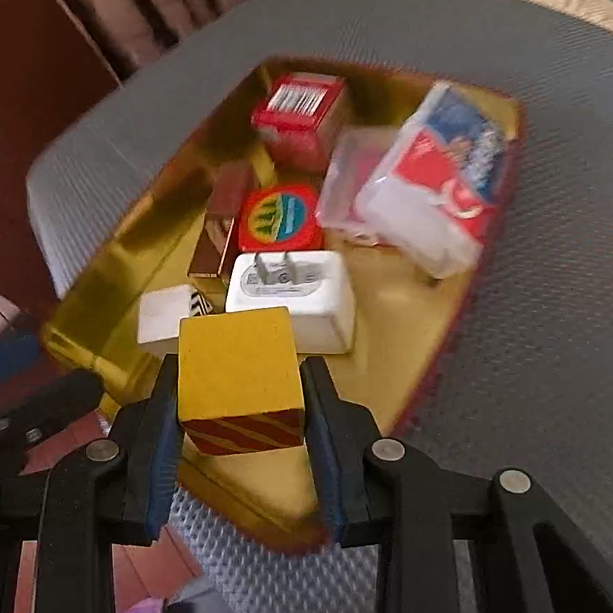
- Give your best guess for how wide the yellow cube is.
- 2.9 cm
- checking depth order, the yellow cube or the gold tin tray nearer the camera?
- the yellow cube
